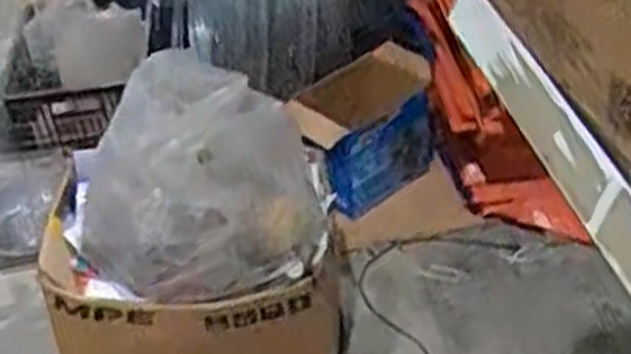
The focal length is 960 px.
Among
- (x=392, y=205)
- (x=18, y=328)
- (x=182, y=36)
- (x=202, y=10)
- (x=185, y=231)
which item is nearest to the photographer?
(x=185, y=231)

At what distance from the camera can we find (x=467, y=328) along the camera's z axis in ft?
5.812

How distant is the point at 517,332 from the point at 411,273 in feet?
0.748

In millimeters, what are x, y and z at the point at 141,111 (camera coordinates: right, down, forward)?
(-253, -94, 1411)

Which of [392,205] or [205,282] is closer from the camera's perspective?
[205,282]

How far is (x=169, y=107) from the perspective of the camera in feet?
4.615

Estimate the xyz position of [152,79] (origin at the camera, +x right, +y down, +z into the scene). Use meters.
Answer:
(-0.232, -0.139, 1.381)

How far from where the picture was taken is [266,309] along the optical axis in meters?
1.434

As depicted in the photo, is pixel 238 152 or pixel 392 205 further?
pixel 392 205

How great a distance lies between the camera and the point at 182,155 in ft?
4.643

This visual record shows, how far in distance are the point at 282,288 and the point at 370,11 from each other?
1.008m

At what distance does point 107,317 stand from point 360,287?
1.680 feet

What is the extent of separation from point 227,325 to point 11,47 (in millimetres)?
1229

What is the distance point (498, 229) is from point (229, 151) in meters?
0.657

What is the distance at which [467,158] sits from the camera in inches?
73.72

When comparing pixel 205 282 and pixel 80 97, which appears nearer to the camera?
pixel 205 282

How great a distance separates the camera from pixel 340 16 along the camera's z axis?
2221 mm

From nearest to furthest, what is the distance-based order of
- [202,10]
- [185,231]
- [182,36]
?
[185,231], [202,10], [182,36]

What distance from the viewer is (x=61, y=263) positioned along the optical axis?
1436 millimetres

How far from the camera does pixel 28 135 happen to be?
2004 mm

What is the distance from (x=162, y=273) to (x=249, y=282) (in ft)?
0.409

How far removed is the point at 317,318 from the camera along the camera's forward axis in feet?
4.826

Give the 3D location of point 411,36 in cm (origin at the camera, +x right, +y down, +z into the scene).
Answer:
(20.2, -29.6, 203.7)
